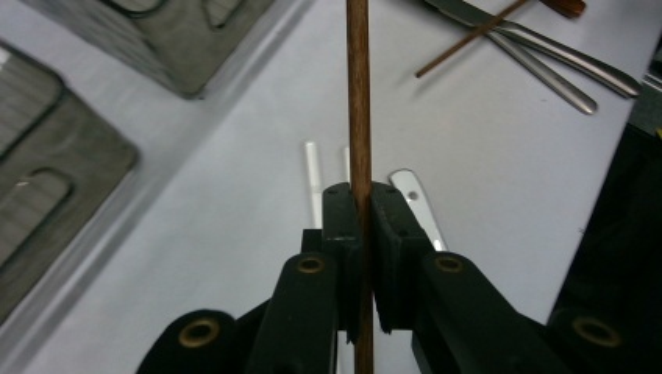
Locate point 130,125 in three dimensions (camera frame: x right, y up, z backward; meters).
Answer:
(-0.124, 0.038, -0.210)

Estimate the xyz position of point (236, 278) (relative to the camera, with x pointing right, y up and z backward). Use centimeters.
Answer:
(-5.3, -5.3, -19.4)

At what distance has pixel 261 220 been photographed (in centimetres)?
20.4

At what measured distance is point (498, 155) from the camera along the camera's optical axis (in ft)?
0.75

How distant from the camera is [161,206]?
200 mm

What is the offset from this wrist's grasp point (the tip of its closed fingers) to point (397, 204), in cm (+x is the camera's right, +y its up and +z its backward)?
(0.8, 0.2, 2.0)

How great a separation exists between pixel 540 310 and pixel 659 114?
121.5 cm

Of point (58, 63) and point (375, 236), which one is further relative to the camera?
point (58, 63)

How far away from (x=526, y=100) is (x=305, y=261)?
0.24m

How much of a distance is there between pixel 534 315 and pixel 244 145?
0.684 ft

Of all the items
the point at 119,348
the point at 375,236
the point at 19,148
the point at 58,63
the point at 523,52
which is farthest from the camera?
the point at 523,52

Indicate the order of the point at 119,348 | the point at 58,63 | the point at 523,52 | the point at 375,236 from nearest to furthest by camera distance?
the point at 375,236, the point at 119,348, the point at 58,63, the point at 523,52

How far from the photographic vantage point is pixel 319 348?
50 mm

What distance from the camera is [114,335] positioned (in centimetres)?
18.1

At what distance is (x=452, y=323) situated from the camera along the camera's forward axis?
5.6cm

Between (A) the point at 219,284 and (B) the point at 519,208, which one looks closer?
(A) the point at 219,284

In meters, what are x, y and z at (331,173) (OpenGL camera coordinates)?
(0.002, 0.008, -0.215)

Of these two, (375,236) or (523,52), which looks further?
(523,52)

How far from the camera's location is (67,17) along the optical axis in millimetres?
198

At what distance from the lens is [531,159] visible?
23.1 cm

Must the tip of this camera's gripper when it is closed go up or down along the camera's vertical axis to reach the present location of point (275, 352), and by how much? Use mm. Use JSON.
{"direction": "down", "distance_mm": 18}

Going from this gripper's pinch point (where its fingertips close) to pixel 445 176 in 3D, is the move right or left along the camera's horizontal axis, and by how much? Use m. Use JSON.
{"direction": "right", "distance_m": 0.066}

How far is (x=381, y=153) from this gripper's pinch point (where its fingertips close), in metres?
0.12

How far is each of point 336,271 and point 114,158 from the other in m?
0.17

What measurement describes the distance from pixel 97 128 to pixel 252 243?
9.8 centimetres

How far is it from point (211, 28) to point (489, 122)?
18.9 centimetres

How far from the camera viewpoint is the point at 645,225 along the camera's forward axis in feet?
0.89
